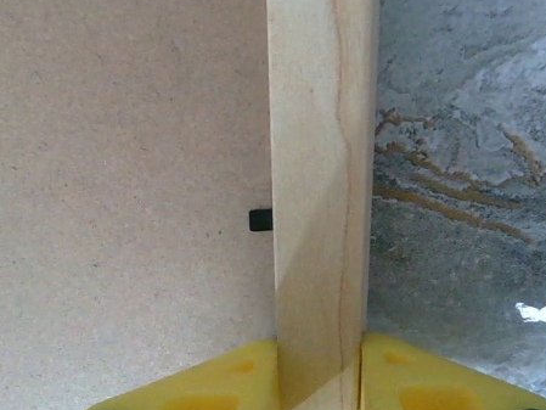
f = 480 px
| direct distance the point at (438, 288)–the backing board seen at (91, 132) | 8 cm. |
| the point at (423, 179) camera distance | 8 cm. |
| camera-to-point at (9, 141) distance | 10 cm. |
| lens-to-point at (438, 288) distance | 9 cm. |
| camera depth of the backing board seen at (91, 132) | 10 cm. |
